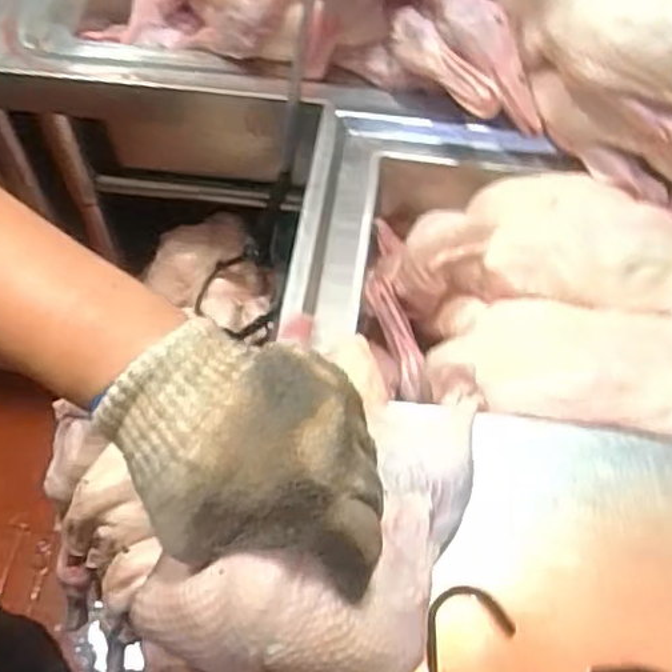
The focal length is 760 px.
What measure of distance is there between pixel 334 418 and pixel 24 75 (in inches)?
25.57

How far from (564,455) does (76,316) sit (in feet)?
1.249

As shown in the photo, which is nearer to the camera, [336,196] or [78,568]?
[336,196]

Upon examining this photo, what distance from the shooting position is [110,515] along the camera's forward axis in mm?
770

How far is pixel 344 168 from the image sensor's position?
2.308 ft

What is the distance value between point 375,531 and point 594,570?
0.286m

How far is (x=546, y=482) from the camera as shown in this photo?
0.541 m

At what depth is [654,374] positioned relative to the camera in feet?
1.861

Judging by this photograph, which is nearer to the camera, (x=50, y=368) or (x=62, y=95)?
(x=50, y=368)

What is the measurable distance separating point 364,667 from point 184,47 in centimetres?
69.4

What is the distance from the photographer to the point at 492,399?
22.65 inches

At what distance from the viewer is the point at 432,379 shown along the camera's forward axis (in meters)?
0.616

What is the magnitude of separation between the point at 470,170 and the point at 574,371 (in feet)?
0.784

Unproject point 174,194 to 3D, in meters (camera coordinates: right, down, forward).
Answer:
(-0.200, -0.175, 0.963)

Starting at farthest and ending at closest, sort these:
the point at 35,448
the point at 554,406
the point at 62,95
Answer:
the point at 35,448
the point at 62,95
the point at 554,406

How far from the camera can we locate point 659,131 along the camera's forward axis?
2.059 ft

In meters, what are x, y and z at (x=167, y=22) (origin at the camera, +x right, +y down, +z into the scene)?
(-0.181, -0.339, 0.850)

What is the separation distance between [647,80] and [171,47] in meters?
0.487

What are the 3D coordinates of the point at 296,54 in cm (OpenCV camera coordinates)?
(-3.8, -28.4, 78.5)

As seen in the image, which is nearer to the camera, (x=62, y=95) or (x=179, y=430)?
(x=179, y=430)

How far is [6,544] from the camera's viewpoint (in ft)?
4.198

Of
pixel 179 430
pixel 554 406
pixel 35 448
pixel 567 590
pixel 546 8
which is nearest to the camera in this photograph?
pixel 179 430

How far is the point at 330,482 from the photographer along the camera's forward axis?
0.273 meters
